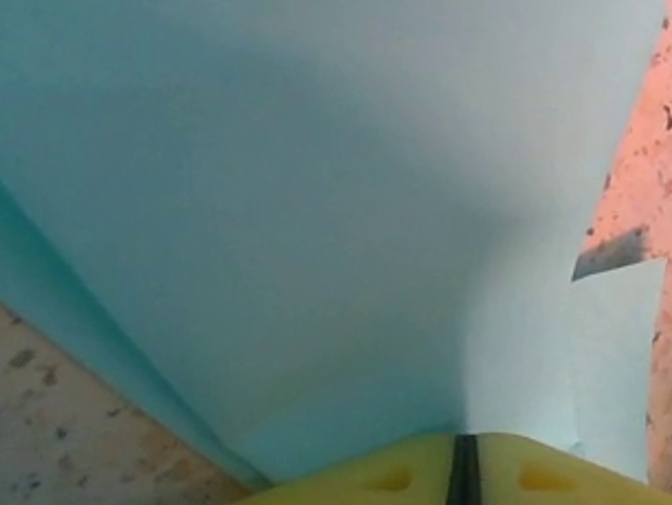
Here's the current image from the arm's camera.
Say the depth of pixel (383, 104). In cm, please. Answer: 7.6 cm
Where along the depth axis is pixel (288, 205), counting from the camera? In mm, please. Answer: 76 mm
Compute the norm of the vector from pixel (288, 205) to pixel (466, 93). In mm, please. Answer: 21 mm
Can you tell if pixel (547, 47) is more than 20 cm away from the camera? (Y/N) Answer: N
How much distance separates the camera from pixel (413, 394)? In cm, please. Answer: 9.2 cm
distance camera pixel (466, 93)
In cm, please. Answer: 8.1 cm
